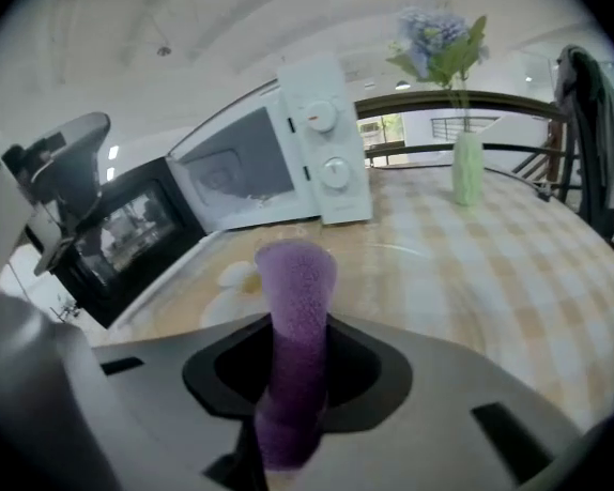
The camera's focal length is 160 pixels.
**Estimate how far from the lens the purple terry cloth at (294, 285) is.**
9.4 cm.

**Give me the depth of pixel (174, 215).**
32.0 cm.

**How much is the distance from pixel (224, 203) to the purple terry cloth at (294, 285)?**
46.2 cm.

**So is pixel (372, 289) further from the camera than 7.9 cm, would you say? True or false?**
True.

